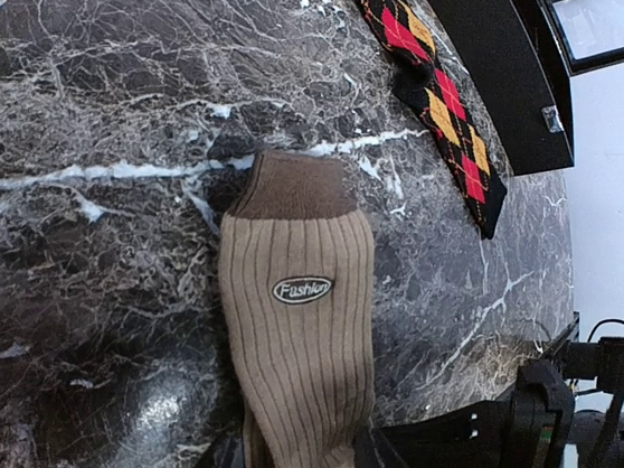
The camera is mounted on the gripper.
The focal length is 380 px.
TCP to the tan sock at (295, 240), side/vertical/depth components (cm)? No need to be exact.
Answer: left by 0 cm; up by 2 cm; forward by 8 cm
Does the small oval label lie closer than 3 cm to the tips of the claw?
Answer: nope
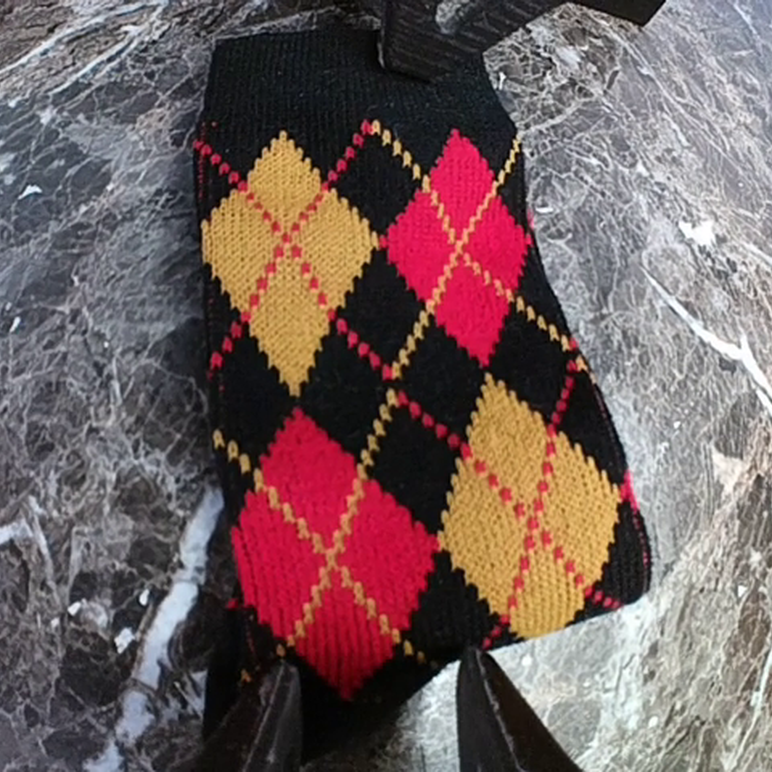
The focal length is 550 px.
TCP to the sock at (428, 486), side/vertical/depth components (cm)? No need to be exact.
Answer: right by 1 cm; up by 3 cm; forward by 3 cm
